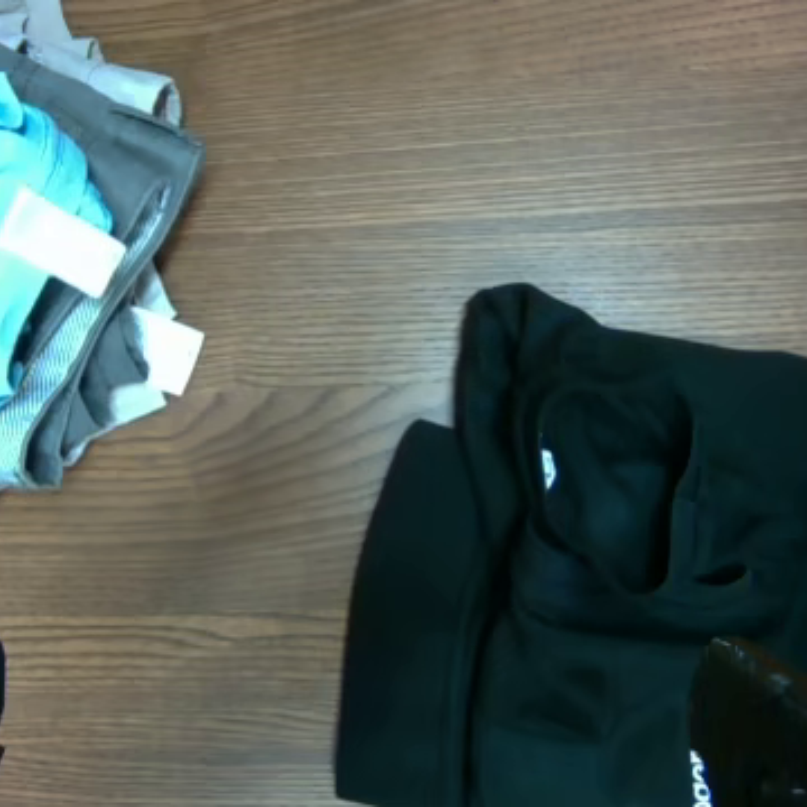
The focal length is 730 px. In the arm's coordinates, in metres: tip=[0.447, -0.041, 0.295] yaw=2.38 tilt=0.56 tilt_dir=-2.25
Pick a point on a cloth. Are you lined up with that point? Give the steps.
Cloth: pixel (675, 494)
Going straight down, the gripper lands at: (375, 523)
Error right in the image ≈ 0.146 m
Error up in the image ≈ 0.018 m
Image right, in the arm's axes = (cos(yaw), sin(yaw)) = (cos(2.38), sin(2.38)) = (-0.724, 0.690)
Image up, in the arm's axes = (-sin(yaw), cos(yaw)) = (-0.690, -0.724)
Move = error right × image right + error up × image up = 0.146 × (-0.724, 0.690) + 0.018 × (-0.690, -0.724) = (-0.118, 0.088) m
Target = tip + move = (0.447, -0.041) + (-0.118, 0.088) = (0.329, 0.047) m
Length of the move = √((-0.118)² + 0.088²) = 0.147 m
Lined up (within 0.02 m)? 0.147 ≥ 0.02, so no
